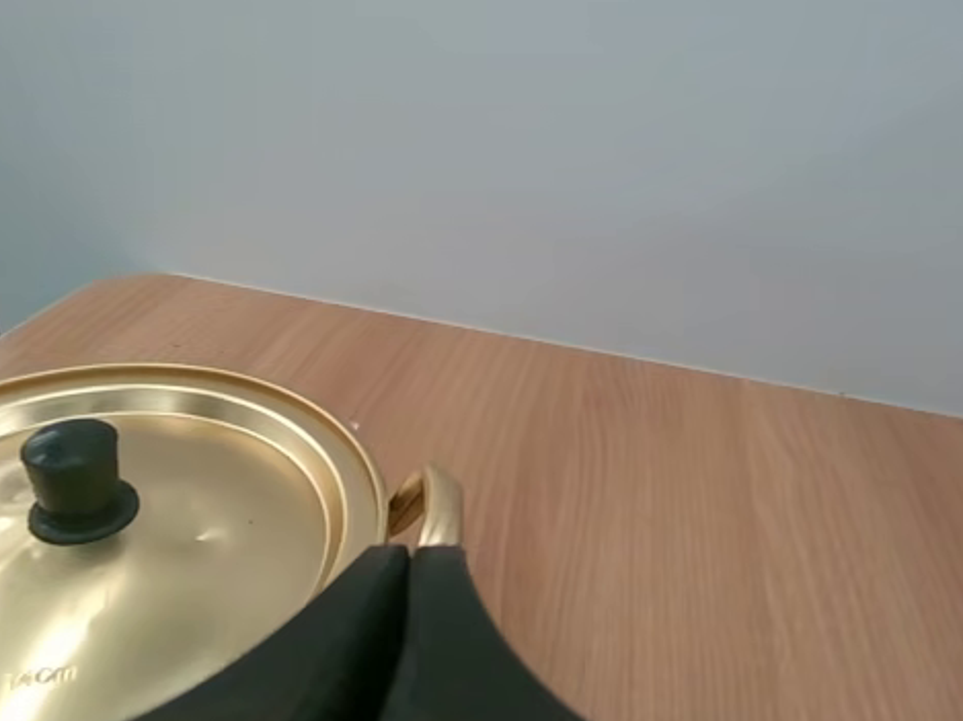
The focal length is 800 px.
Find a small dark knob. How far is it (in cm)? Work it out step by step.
Position in the image: (79, 481)
Opposite edges: (70, 420), (87, 540)
Size in pixels = sqrt((87 - 70)^2 + (540 - 420)^2) = 121 px
True size: about 3.4 cm
Depth = focal length * true size / size in pixels = 800 * 3.4 / 121 = 22.5 cm
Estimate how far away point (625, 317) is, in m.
0.489
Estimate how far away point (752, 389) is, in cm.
47.7
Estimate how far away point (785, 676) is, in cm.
29.1
